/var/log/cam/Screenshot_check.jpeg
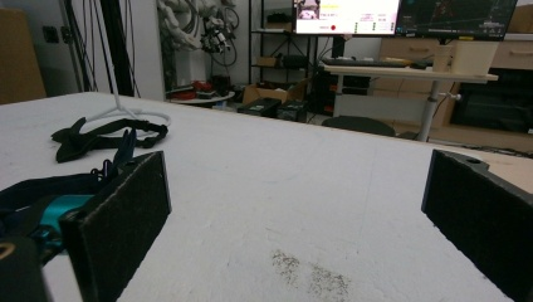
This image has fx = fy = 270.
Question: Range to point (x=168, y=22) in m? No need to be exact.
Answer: Point (x=168, y=22) sits about 2.6 metres away.

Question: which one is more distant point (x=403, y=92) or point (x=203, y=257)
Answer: It's point (x=403, y=92).

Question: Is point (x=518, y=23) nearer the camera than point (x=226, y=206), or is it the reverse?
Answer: It looks like point (x=226, y=206) is nearer.

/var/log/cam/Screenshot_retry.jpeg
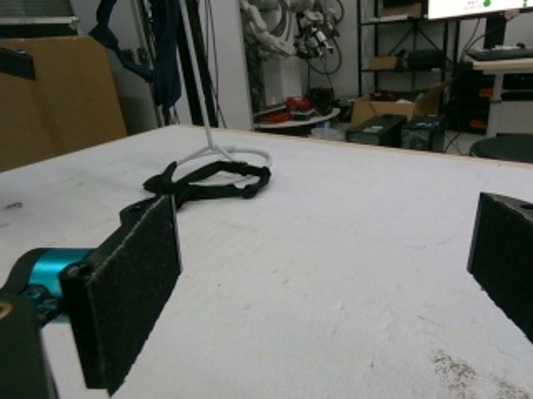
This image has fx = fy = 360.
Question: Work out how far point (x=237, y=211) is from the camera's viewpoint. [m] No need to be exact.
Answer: Close to 0.3 metres.

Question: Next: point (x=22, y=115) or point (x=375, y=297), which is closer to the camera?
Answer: Point (x=375, y=297) is the nearer one.

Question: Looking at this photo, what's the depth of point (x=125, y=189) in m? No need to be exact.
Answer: Maybe 0.4 metres.

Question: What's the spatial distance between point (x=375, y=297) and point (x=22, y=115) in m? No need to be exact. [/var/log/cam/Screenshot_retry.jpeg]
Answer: Roughly 2.0 metres.

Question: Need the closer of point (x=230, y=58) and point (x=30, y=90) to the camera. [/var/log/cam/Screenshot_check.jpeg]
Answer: That's point (x=30, y=90).

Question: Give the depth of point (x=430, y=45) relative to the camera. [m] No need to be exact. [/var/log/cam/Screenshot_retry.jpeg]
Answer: 2.9 metres.

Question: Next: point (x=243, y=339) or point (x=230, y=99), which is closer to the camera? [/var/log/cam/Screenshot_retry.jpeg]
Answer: Point (x=243, y=339) is the nearer one.

